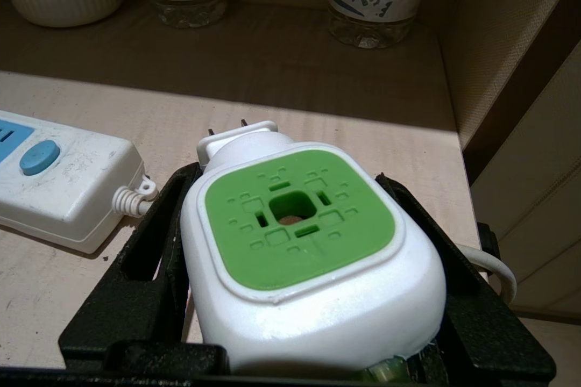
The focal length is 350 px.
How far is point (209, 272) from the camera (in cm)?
7.0
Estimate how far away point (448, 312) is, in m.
0.07
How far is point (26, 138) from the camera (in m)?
0.17
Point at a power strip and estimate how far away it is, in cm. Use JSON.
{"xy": [47, 178], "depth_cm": 15.3}
